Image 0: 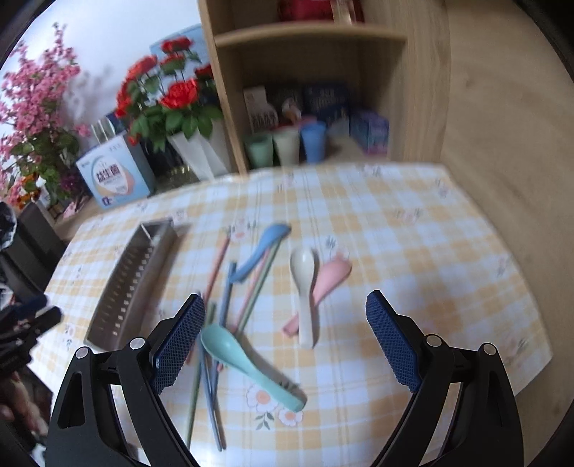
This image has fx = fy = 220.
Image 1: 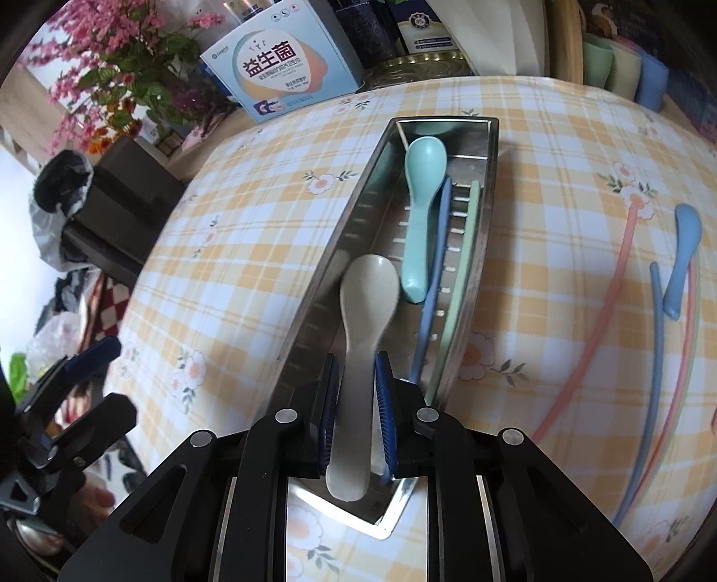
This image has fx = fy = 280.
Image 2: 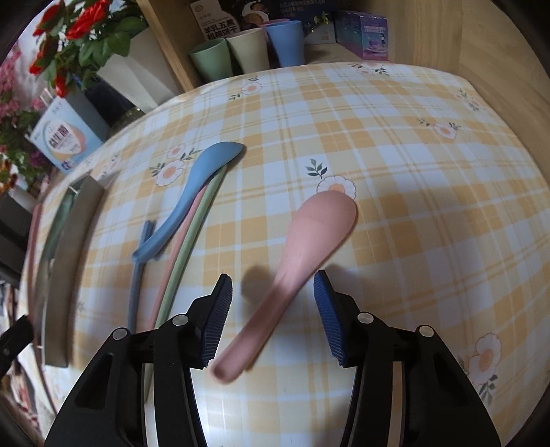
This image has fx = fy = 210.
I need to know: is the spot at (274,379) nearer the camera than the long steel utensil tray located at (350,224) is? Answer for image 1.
Yes

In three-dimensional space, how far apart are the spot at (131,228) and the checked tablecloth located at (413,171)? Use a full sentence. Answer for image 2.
A straight line from the spot at (131,228) to the checked tablecloth located at (413,171) would be 0.276 meters long.

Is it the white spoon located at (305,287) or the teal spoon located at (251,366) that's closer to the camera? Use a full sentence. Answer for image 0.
The white spoon located at (305,287) and the teal spoon located at (251,366) differ in depth, and the closer of them is the teal spoon.

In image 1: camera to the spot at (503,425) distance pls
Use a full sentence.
The photo places the spot at (503,425) at a depth of 0.127 meters.

